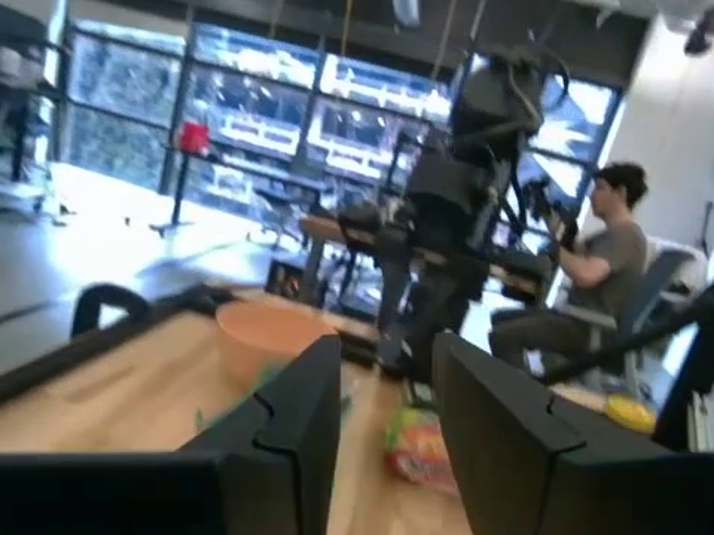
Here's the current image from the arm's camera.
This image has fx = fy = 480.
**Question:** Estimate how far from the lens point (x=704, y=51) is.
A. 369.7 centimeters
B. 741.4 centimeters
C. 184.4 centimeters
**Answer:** A

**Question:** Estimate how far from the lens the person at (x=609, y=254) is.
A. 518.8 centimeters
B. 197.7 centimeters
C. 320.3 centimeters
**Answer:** B

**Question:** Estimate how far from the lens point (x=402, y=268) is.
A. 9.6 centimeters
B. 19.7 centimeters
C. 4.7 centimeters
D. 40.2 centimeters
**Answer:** D

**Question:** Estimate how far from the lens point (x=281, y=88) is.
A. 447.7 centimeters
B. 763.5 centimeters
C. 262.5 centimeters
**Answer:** A

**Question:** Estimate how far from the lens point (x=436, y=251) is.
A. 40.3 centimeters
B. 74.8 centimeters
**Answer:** A

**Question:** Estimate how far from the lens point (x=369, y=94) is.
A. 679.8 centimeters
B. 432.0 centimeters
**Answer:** B

